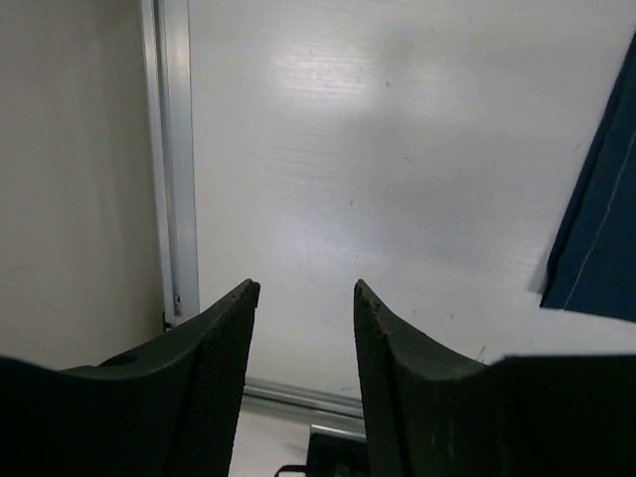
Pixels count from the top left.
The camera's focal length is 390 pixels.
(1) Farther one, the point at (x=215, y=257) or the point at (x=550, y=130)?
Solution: the point at (x=215, y=257)
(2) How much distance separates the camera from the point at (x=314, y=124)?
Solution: about 297 millimetres
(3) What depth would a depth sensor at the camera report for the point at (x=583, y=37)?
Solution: about 247 millimetres
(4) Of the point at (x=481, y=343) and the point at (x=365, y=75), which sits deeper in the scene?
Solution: the point at (x=481, y=343)
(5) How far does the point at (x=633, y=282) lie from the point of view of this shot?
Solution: about 296 millimetres
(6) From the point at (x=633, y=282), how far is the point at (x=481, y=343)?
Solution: about 124 millimetres
